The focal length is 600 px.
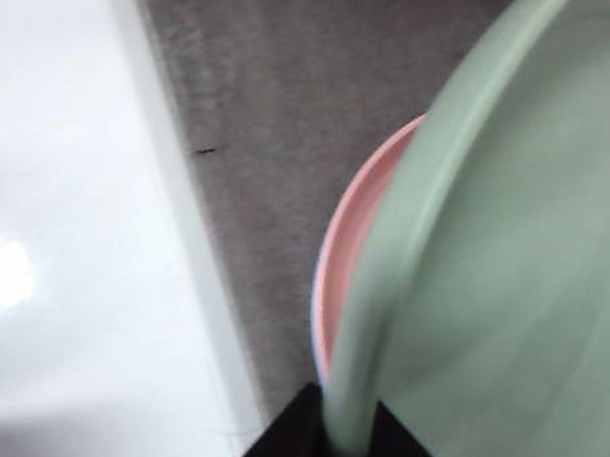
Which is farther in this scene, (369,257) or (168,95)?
(168,95)

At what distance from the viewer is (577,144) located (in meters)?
0.149

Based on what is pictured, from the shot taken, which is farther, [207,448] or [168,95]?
[168,95]

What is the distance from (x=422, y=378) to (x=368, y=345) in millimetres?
54

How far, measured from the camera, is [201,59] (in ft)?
0.930

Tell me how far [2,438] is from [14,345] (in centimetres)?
3.7

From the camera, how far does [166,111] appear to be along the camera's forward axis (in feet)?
0.908

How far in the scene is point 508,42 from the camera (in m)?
0.094

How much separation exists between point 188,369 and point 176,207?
0.233 ft

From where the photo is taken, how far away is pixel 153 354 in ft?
0.850

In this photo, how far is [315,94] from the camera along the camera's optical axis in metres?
0.291

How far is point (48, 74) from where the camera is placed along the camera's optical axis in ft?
0.885

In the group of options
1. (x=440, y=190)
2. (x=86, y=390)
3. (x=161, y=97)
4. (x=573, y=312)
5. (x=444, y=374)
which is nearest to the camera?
(x=440, y=190)

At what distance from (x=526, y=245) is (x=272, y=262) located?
0.143 m

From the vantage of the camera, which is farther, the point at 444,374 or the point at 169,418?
the point at 169,418

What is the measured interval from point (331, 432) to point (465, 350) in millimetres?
64

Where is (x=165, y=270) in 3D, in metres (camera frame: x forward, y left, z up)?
(0.265, 0.061, -0.018)

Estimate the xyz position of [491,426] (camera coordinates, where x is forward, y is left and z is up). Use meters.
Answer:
(0.163, -0.051, -0.055)

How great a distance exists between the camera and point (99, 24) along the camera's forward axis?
0.910 feet

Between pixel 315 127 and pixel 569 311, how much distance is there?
0.155 metres

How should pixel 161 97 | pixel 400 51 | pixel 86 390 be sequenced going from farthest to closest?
pixel 400 51 → pixel 161 97 → pixel 86 390

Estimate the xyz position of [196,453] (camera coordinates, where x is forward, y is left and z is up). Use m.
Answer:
(0.256, 0.046, -0.096)

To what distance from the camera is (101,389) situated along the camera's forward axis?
253 millimetres
